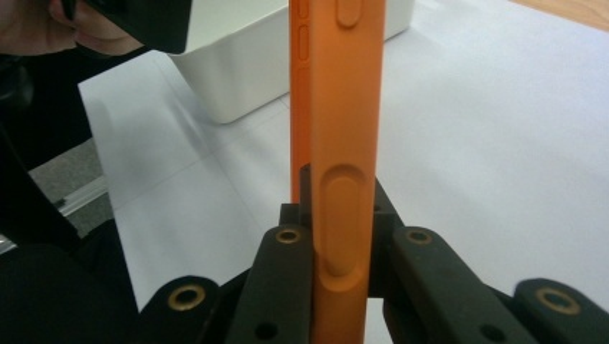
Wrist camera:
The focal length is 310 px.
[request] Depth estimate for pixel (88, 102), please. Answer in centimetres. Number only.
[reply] 41.3
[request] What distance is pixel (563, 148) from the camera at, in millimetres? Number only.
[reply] 249
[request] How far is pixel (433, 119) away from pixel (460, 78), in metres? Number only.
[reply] 0.065
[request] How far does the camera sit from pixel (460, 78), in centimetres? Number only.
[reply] 31.6
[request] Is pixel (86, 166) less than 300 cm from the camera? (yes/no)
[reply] Yes.
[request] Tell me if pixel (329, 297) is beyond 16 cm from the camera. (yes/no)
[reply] No.
